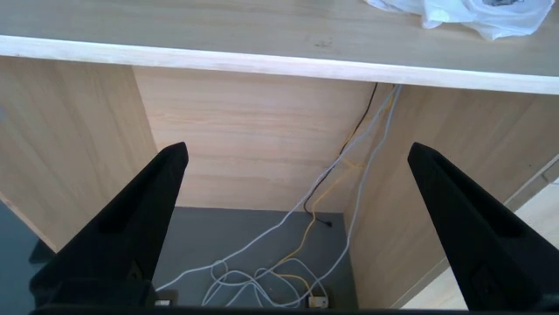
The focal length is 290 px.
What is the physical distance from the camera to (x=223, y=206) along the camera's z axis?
128.6cm

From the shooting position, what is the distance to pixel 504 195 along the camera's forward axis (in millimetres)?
475

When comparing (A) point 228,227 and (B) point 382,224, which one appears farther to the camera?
(A) point 228,227

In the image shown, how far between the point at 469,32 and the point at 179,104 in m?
0.77

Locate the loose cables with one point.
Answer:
[288,262]

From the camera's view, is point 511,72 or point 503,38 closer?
point 511,72

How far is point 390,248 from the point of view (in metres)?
0.85

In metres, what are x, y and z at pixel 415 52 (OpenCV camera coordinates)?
(0.134, -0.111, 0.289)

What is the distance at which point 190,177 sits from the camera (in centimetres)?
114.7

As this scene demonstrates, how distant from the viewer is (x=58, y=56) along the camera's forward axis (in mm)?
253

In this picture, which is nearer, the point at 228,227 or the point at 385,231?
the point at 385,231

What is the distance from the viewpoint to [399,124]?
2.707ft

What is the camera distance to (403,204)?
2.607 ft

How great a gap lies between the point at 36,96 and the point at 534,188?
2.626 ft

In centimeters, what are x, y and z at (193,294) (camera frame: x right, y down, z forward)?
(-31.1, 46.8, 105.7)

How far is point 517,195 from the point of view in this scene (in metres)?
0.45

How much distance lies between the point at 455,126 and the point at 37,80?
2.568 ft

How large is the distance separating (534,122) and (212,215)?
3.604 feet
